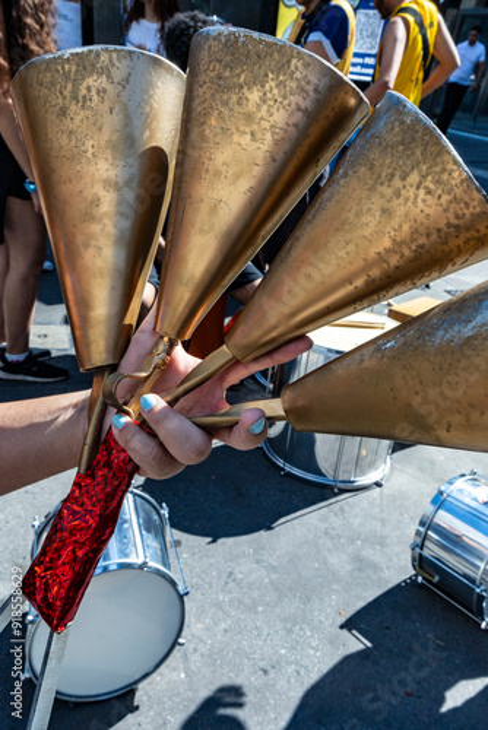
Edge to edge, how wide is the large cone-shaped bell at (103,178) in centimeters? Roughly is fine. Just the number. 10
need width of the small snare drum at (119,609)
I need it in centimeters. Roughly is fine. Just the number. 30
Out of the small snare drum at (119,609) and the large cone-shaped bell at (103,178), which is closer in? large cone-shaped bell
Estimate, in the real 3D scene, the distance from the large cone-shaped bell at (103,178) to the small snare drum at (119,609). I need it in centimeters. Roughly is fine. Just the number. 66
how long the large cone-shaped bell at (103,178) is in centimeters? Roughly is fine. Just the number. 24
